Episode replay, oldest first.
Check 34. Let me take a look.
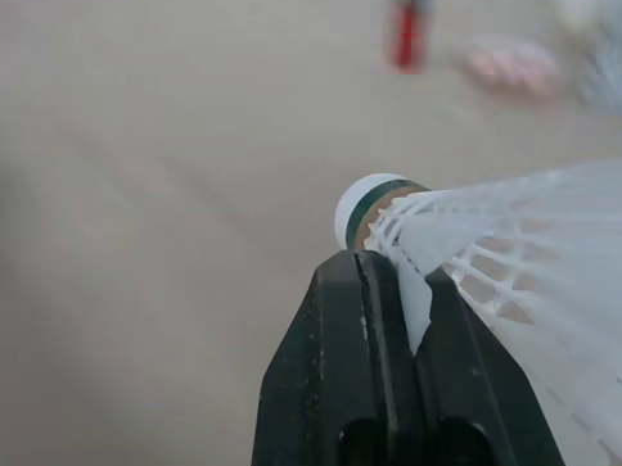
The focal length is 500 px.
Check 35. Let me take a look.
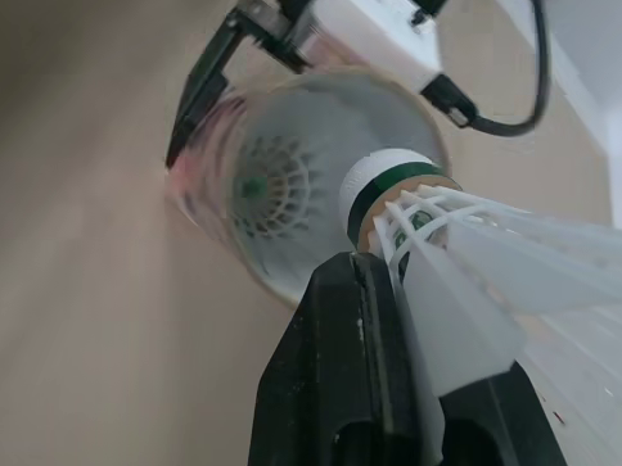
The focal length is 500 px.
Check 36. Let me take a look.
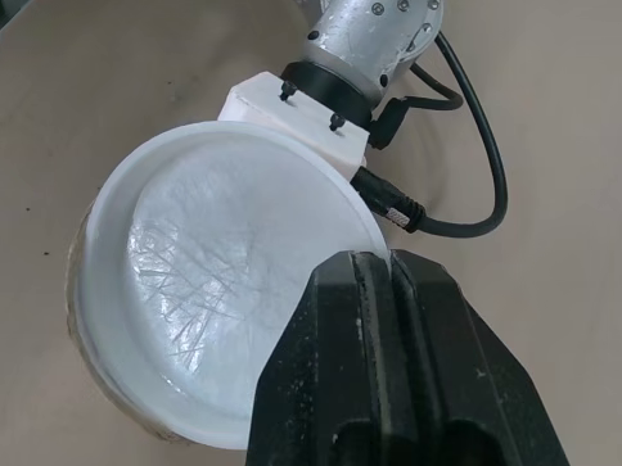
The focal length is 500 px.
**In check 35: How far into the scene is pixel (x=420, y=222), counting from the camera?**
0.089 m

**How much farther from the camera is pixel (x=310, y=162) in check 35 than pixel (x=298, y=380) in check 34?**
0.105 m

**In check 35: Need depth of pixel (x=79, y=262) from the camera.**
0.215 m

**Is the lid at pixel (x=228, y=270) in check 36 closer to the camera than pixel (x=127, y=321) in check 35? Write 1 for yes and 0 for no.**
1

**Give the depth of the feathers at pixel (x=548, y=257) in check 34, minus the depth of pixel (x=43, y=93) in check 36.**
-0.146 m

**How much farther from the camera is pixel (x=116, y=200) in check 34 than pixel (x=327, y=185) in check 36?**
0.128 m

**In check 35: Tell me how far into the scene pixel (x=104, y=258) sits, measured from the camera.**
0.223 m

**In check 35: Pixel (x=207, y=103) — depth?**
0.196 m

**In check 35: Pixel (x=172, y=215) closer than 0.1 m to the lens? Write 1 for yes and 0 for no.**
0

